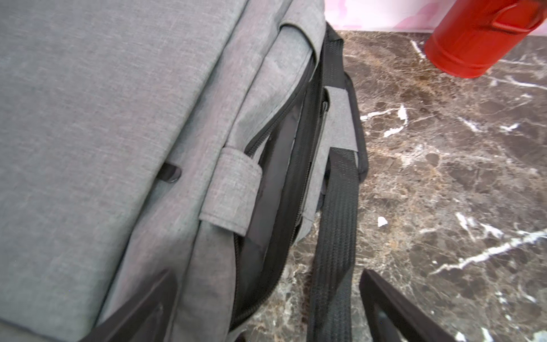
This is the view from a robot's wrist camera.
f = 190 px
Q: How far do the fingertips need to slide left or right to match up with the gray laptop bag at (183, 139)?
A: 2.0 in to the left
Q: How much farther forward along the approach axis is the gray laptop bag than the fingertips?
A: 1.9 in
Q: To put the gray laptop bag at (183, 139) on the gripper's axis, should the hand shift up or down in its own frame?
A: up
